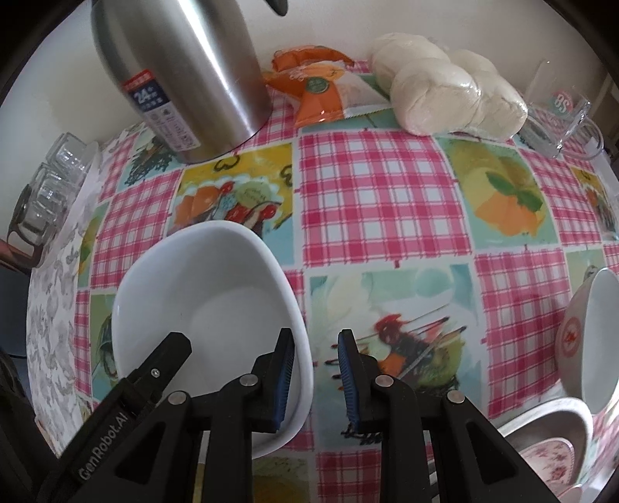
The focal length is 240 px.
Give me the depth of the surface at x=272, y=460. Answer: Roughly 0.122 meters from the viewpoint.
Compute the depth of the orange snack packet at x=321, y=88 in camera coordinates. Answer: Maybe 0.152 meters.
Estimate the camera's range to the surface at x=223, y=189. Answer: Maybe 0.181 meters.
